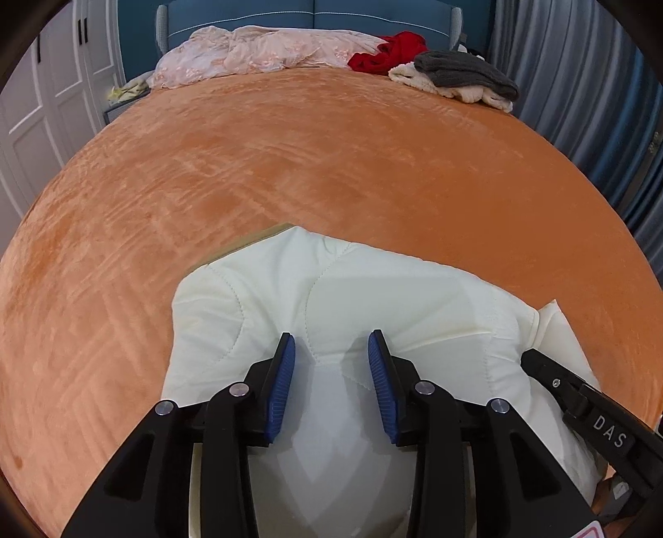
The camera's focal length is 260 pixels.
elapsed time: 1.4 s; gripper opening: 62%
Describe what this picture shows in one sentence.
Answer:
A black gripper with blue pads is over a white quilted item on an orange-covered bed, with folded and crumpled fabrics near the headboard.
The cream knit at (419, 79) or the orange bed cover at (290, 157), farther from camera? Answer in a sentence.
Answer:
The cream knit sits farther back.
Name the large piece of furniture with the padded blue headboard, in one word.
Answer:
Bed
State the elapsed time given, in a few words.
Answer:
1.4 s
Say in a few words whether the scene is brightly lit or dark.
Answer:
Brightly lit
